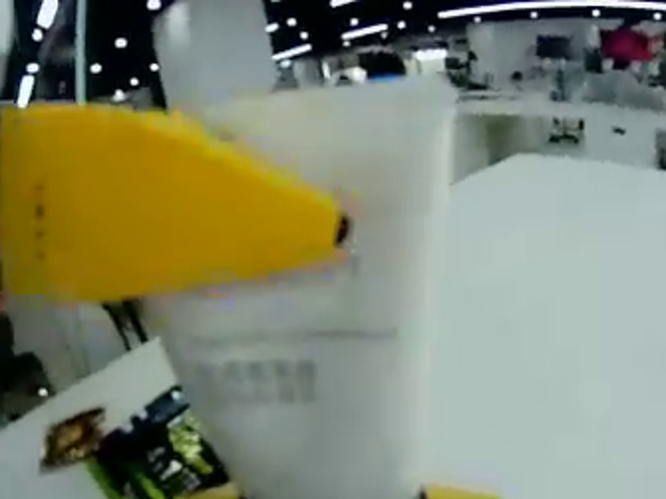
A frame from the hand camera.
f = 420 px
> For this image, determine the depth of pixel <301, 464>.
2.8 inches
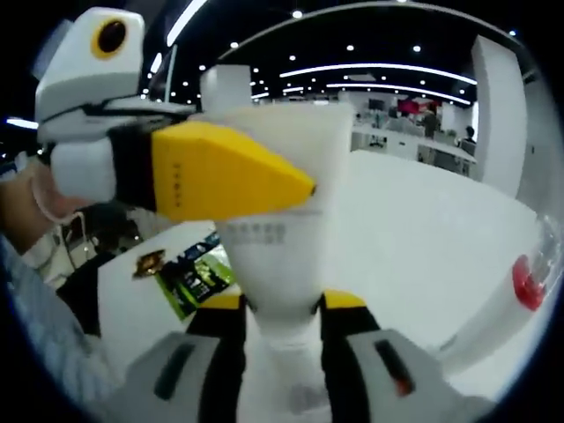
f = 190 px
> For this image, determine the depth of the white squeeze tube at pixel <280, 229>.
2.5 inches
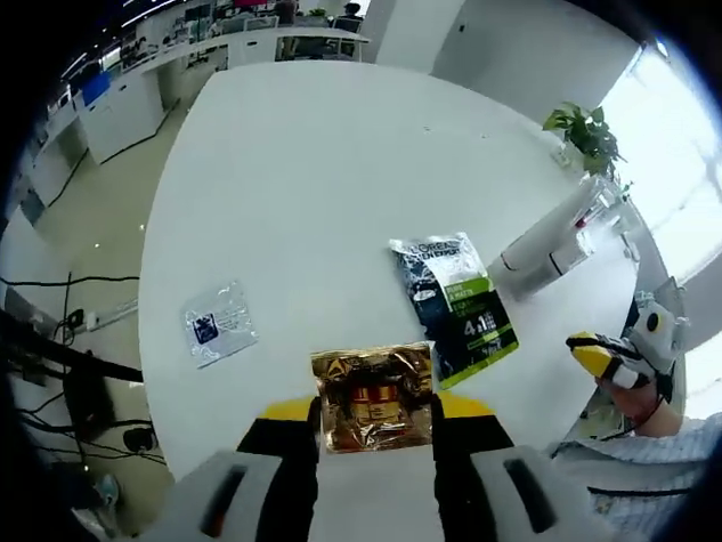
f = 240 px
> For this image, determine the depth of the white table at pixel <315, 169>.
11.5 inches
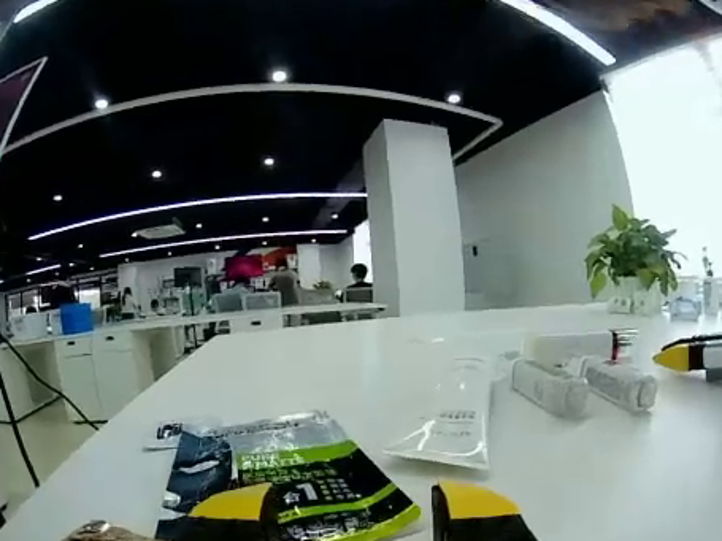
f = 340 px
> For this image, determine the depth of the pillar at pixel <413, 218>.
113.3 inches
